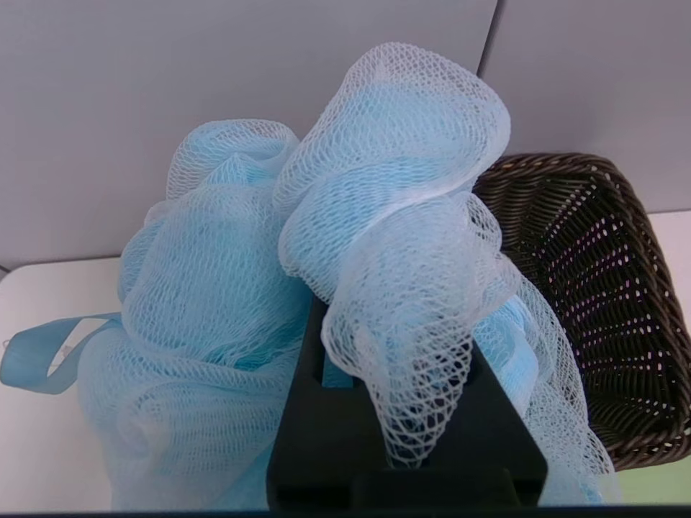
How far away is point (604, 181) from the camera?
314 millimetres

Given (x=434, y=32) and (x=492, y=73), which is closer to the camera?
(x=434, y=32)

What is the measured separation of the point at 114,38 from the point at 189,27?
0.038 m

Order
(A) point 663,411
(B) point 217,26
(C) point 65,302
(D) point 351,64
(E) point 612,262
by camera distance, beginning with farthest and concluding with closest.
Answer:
(C) point 65,302
(E) point 612,262
(A) point 663,411
(D) point 351,64
(B) point 217,26

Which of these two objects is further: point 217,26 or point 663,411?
point 663,411

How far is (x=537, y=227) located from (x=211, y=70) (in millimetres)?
273

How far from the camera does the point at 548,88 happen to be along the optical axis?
0.900 ft

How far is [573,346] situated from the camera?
0.350m

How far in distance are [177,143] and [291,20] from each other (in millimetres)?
117

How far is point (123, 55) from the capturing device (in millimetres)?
231

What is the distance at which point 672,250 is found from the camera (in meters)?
0.415

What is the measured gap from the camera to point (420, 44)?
0.239 meters

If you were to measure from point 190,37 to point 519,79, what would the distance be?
0.180 metres

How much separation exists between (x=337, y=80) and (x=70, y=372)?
0.325m

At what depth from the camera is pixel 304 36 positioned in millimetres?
230

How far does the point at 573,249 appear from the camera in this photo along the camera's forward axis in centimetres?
35.4

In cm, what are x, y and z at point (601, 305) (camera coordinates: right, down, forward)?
(18.0, 3.3, 32.7)

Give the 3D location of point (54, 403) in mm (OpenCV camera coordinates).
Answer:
(-241, 120, 376)

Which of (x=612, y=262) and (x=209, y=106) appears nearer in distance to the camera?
(x=209, y=106)

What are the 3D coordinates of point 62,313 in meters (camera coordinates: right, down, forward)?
(-0.253, 0.049, 0.408)

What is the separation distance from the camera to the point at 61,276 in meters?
0.424

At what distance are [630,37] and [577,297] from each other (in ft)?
0.597

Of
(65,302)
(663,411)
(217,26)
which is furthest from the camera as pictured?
(65,302)
